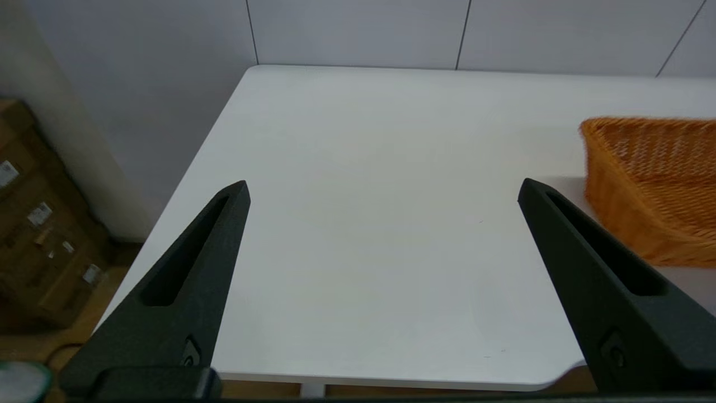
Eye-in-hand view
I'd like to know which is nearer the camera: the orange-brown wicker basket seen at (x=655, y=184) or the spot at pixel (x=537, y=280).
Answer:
The spot at pixel (x=537, y=280)
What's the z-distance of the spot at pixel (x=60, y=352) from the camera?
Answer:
~102.2 centimetres
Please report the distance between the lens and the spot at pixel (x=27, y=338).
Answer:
~104.1 centimetres
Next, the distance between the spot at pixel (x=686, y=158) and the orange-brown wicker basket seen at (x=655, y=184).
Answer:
~4.4 centimetres
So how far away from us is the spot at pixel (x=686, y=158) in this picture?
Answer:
~45.2 centimetres
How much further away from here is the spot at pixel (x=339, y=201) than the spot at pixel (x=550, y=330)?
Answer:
~10.4 centimetres
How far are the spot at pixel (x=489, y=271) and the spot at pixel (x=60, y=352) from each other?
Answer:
~123.8 centimetres
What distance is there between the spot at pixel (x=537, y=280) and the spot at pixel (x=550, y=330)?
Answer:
~5.4 centimetres
